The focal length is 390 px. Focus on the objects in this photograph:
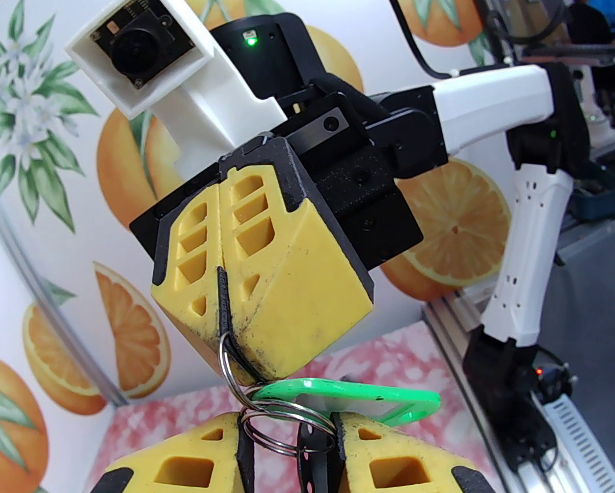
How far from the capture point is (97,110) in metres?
0.566

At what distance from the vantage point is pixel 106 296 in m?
0.705

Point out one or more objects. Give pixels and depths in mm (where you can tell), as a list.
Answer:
- split ring (227, 358)
- green key (352, 399): 85 mm

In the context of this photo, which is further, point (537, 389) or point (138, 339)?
point (138, 339)

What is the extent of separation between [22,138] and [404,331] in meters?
0.812

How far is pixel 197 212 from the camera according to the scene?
0.119m

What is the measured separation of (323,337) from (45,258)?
0.787 metres

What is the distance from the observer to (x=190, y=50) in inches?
4.51

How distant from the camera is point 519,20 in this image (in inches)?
20.25

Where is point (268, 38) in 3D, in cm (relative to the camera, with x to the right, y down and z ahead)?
(-2.1, -11.8, 19.9)

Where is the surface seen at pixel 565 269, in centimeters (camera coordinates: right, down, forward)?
(50.4, 4.9, 63.2)

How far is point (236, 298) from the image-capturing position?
0.275 ft

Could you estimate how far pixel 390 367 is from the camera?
62.7cm

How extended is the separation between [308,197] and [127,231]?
646 millimetres

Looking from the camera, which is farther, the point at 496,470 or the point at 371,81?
the point at 371,81

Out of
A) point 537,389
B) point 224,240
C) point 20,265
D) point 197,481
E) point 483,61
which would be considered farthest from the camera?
point 20,265

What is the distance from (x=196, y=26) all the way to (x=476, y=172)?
24.86 inches

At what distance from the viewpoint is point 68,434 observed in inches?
24.00
